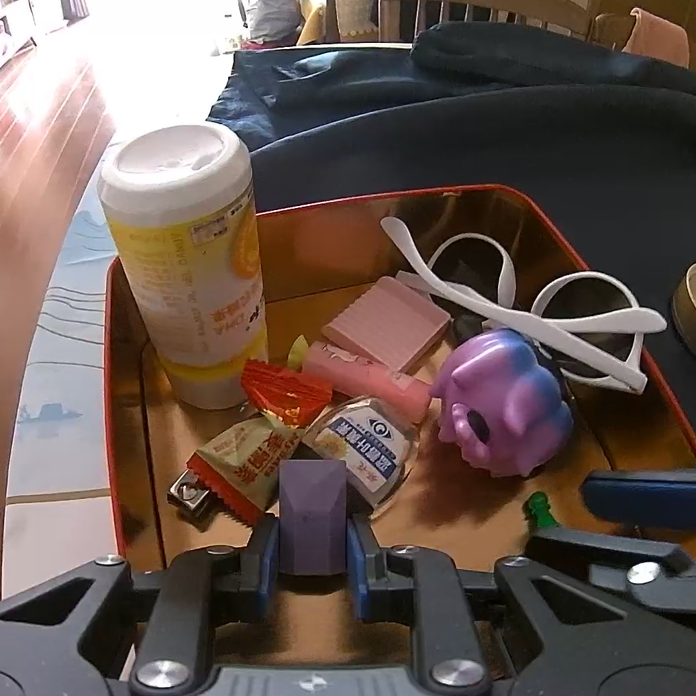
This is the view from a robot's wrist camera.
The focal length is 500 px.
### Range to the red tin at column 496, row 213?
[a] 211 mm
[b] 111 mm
[a] 211 mm

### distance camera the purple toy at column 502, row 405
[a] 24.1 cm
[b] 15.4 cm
[b] 15.4 cm

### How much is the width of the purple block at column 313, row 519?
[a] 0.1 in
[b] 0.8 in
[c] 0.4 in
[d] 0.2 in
[b] 0.8 in

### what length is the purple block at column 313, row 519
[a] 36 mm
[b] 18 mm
[a] 36 mm

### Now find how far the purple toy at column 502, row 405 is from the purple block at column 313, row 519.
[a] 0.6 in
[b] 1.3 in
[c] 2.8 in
[c] 2.8 in

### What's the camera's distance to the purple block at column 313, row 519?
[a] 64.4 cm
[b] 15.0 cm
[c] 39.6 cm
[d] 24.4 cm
[b] 15.0 cm

